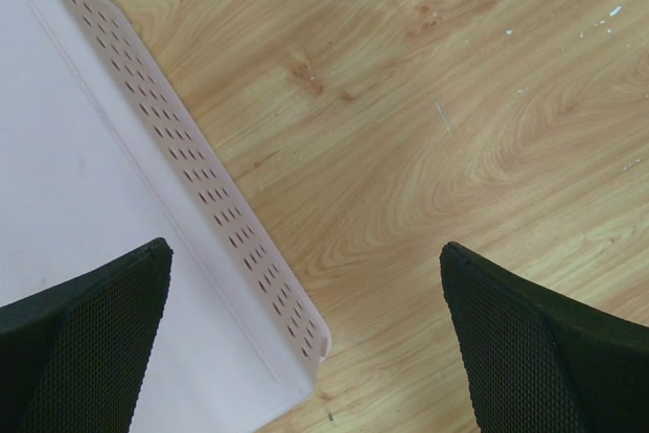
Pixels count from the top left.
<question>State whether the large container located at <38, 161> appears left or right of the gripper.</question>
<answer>Left</answer>
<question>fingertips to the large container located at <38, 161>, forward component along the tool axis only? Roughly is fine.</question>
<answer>8 cm</answer>
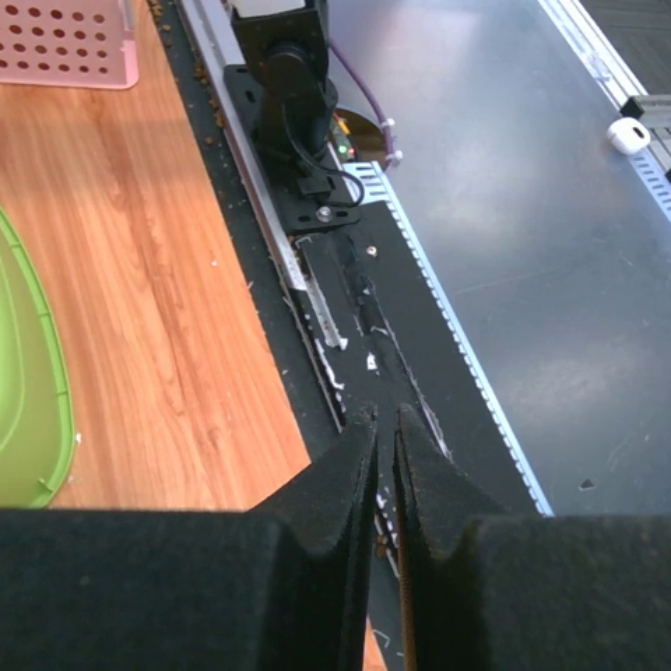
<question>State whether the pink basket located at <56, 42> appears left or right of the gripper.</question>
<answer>Left</answer>
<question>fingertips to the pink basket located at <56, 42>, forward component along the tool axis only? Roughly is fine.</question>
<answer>36 cm</answer>
